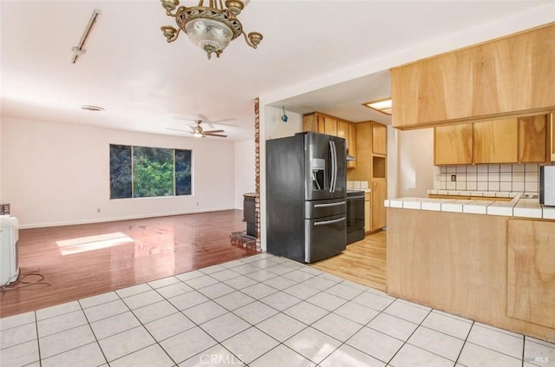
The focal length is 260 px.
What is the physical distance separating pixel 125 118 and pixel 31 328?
4817mm

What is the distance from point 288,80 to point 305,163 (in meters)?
1.14

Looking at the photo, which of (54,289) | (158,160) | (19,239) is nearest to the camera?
(54,289)

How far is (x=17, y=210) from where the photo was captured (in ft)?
19.6

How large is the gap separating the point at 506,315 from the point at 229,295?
2.33 meters

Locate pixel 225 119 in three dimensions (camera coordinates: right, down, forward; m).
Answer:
(-1.21, -1.51, 6.05)

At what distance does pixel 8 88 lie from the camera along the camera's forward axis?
3760 mm

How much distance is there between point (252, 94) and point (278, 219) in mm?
2026

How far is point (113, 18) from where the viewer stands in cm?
212

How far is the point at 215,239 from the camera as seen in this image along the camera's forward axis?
5.10 metres

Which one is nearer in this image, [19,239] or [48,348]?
[48,348]

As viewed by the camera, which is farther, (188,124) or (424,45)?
(188,124)

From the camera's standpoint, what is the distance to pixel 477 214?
2135mm

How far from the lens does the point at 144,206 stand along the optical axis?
7805 millimetres

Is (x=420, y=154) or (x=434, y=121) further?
(x=420, y=154)

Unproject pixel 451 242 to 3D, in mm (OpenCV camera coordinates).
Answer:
(1508, 511, 2238)

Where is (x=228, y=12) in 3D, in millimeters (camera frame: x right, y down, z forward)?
(-263, -917, 1386)

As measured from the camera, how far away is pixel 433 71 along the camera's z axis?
2.44 m

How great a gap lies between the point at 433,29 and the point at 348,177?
363 centimetres

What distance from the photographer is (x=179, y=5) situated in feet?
6.35

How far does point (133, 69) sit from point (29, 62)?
108 cm

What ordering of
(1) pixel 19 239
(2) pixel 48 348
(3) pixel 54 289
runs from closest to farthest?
(2) pixel 48 348 → (3) pixel 54 289 → (1) pixel 19 239

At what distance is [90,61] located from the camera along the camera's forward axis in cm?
290
